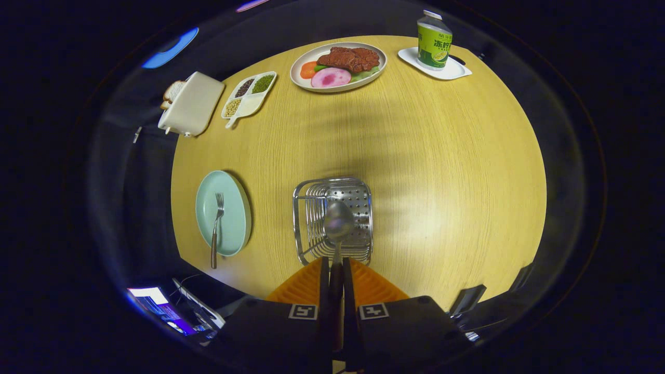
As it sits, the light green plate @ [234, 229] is 2.8 cm tall.
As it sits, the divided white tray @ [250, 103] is 1.6 cm tall.
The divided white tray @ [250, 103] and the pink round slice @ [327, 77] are 19.5 cm apart.
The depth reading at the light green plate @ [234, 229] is 31.6 cm.
